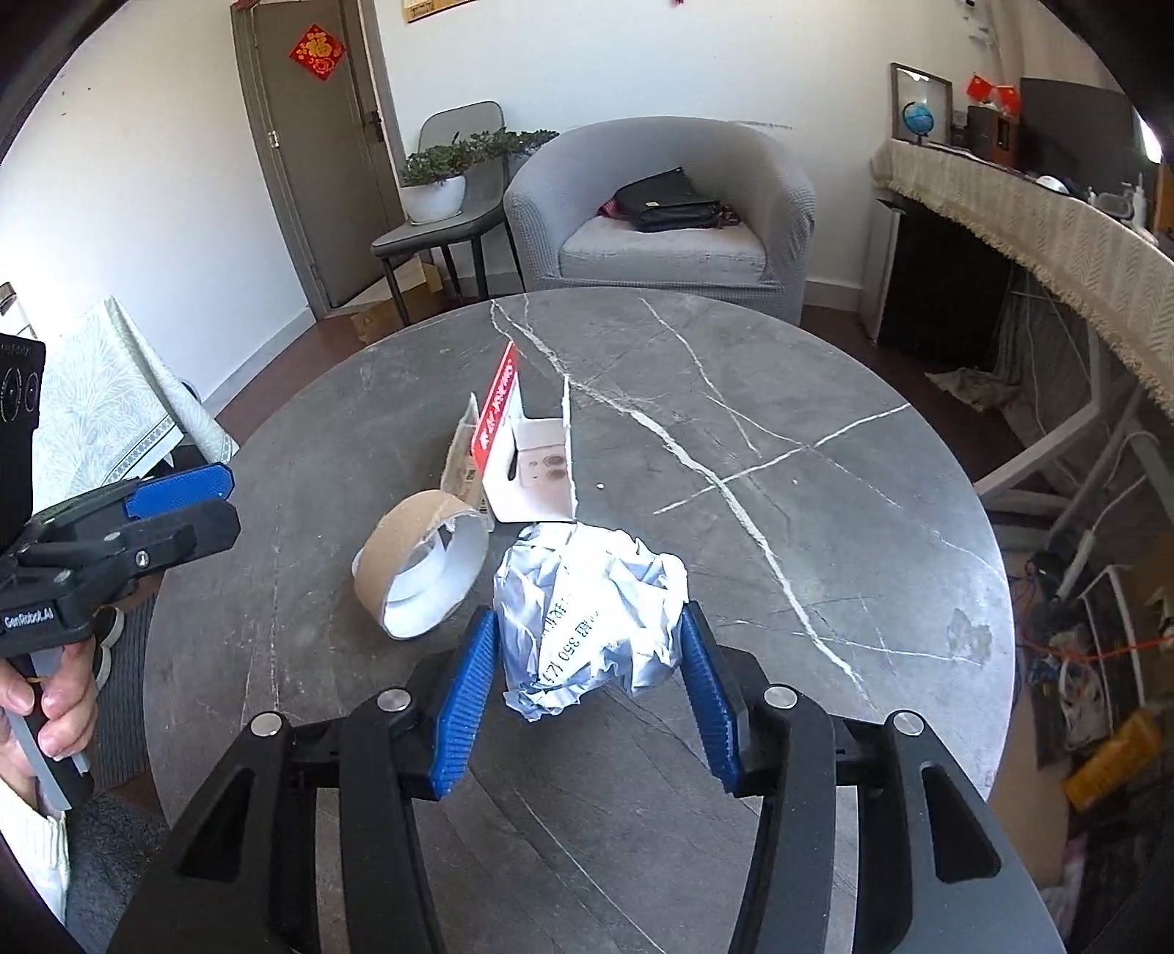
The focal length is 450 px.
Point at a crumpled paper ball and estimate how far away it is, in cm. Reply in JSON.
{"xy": [587, 609], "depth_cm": 10.6}
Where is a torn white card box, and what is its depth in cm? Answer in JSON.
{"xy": [531, 458], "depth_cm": 21.5}
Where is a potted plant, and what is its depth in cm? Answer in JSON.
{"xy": [439, 175], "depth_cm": 99.6}
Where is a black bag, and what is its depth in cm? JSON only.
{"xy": [664, 197], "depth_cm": 102.7}
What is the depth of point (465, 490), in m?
0.170
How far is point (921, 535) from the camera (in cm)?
16.0
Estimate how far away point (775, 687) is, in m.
0.079
